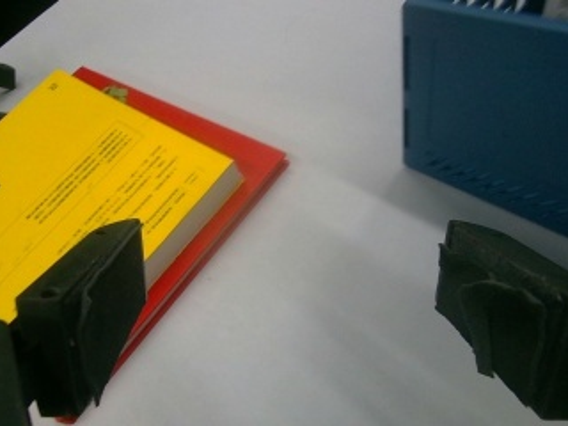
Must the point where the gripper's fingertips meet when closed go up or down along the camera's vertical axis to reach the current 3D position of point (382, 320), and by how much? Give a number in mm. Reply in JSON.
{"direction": "down", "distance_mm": 37}

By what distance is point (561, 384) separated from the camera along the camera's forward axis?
6.7 centimetres

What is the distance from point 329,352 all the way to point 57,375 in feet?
0.406

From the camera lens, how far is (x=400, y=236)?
0.186m

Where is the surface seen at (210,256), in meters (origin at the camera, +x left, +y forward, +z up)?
(0.040, 0.206, -0.024)

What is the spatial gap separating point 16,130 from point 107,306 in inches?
10.89

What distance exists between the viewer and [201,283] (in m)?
0.199

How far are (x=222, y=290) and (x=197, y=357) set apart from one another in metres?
0.034

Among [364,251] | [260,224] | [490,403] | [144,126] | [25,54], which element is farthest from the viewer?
[25,54]

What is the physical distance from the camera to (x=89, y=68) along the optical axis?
1.153 feet

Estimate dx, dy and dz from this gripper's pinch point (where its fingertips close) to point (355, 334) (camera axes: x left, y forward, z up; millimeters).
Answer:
(-30, 55, -43)

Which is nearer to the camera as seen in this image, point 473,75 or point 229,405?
point 473,75

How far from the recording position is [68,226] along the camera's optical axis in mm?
208

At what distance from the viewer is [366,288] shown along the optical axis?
17.7 centimetres

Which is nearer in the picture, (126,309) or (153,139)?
(126,309)

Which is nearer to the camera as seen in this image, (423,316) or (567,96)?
(567,96)

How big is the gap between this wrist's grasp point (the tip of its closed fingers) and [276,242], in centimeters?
8.9

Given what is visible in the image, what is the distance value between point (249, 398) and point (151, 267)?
0.252 feet

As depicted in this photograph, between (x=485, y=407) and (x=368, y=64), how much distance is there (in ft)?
0.658

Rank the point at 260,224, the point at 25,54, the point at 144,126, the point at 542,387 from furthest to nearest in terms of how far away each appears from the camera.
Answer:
1. the point at 25,54
2. the point at 144,126
3. the point at 260,224
4. the point at 542,387

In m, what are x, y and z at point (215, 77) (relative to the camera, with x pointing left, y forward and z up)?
(0.052, 0.290, 0.103)

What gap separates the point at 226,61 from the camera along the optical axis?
29.7 centimetres

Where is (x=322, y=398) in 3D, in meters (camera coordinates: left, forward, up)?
(-0.015, 0.158, -0.076)

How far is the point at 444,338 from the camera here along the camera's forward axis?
15.9cm

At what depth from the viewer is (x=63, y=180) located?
23.0 centimetres

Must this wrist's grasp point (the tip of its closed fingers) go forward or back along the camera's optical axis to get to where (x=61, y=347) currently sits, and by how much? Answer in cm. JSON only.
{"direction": "back", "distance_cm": 5.3}

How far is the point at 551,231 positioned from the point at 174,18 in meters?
0.343
